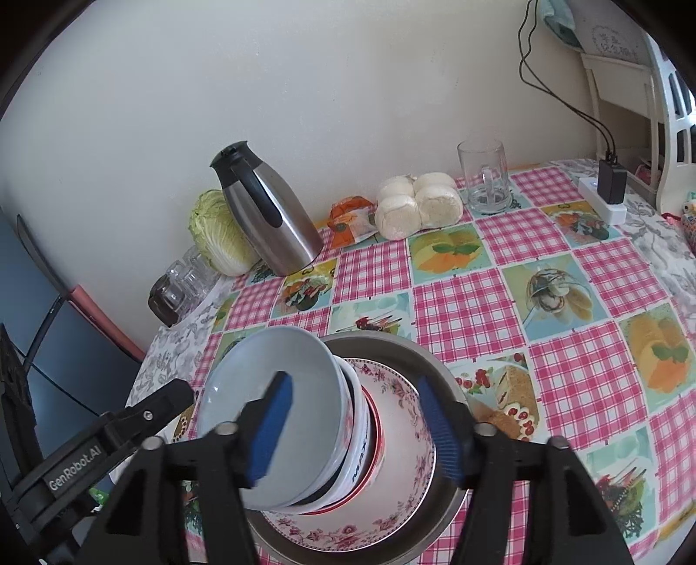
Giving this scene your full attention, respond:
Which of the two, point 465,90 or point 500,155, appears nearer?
point 500,155

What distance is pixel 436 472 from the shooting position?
155 mm

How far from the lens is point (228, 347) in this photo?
449 millimetres

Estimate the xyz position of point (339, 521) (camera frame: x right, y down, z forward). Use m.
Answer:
(-0.011, 0.178, 0.169)

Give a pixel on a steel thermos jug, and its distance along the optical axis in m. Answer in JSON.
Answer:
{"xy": [265, 213], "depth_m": 0.384}

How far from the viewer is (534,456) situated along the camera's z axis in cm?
6.0

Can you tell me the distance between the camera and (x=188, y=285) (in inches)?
22.68

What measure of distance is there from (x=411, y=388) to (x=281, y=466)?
119mm

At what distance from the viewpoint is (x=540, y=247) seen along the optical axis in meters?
0.301

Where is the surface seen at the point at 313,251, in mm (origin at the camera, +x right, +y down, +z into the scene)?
(-77, -107, 513)

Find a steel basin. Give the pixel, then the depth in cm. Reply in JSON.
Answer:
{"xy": [435, 360], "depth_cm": 21.1}

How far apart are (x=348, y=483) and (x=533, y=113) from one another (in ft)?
2.369

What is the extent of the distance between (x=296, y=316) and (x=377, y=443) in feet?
0.986

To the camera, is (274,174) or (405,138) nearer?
(274,174)

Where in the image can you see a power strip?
[604,204]

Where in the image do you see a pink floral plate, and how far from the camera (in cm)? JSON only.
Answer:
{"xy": [404, 469], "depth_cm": 18.2}

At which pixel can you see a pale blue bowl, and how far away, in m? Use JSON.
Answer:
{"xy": [313, 406], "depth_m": 0.148}

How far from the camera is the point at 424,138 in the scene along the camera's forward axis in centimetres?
48.3

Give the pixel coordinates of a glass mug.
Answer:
(485, 175)

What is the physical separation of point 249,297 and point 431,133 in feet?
1.724

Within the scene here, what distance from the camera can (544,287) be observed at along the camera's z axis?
0.267m

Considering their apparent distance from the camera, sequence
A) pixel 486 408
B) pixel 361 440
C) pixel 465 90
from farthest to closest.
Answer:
pixel 465 90 > pixel 486 408 > pixel 361 440

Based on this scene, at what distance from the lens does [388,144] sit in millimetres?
503
